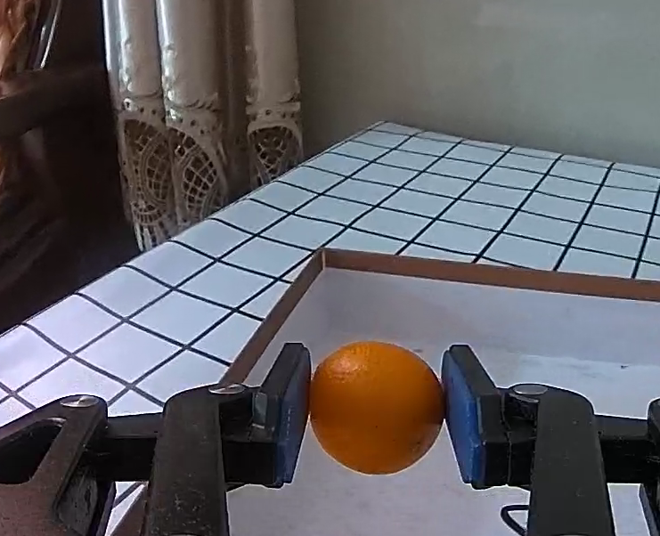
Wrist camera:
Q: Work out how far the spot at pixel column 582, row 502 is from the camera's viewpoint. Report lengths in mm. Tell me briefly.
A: It's 72 millimeters away.
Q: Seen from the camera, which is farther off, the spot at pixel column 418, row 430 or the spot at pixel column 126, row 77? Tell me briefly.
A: My answer is the spot at pixel column 126, row 77.
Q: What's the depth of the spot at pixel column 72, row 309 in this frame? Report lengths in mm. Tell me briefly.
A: The depth is 366 millimeters.
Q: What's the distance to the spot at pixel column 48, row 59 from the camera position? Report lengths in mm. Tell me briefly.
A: I'd estimate 689 millimeters.
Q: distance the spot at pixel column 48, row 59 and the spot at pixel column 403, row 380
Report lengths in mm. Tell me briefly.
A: It's about 697 millimeters.
